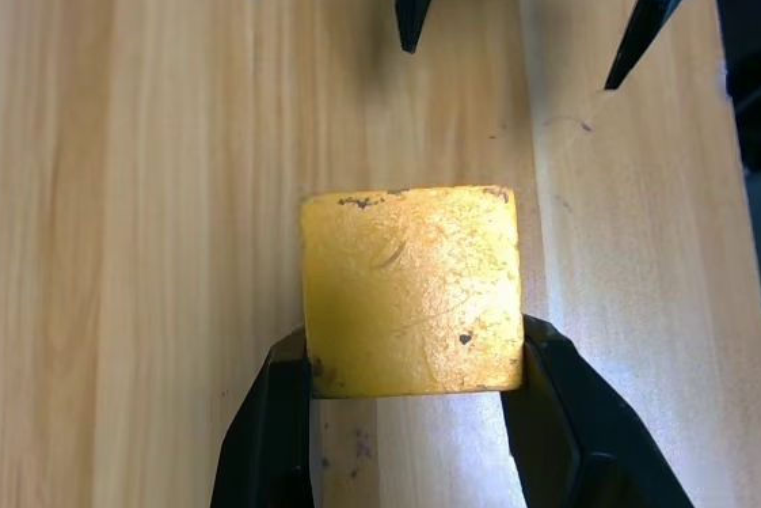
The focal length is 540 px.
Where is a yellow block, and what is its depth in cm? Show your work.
Pixel: (411, 269)
Edge pixels: (304, 297), (520, 286)
Span in pixels = √((520 − 304)² + (297 − 286)²) = 216 px
Actual span ≈ 4.4 cm
Distance = focal length × actual span ÷ span in pixels = 540 × 4.4 ÷ 216 = 11.0 cm
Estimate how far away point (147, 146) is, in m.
0.279
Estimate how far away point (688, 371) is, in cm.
23.4
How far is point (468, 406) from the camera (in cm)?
24.4
